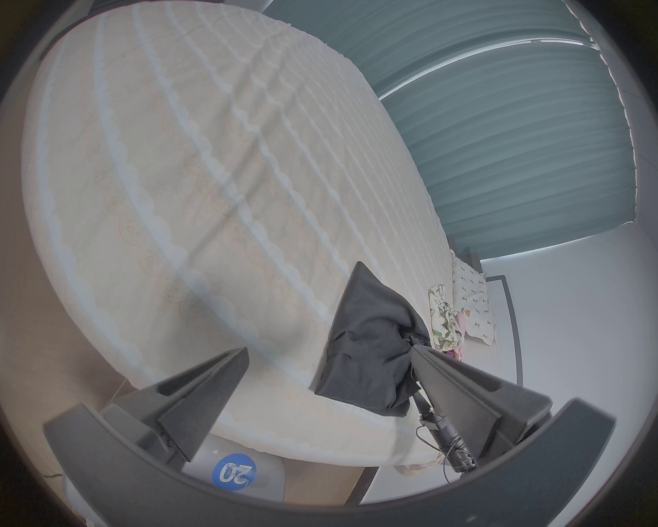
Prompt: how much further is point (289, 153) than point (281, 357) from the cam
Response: 2.4 inches

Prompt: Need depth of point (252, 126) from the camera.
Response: 7.1 inches

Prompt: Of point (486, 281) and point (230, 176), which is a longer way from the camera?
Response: point (486, 281)

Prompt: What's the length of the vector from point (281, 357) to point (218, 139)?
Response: 9.3 inches

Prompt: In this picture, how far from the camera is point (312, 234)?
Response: 9.0 inches

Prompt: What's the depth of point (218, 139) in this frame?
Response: 5.8 inches

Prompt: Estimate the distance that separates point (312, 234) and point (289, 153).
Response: 4.8 inches

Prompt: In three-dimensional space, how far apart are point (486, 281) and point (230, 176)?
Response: 76.3 inches

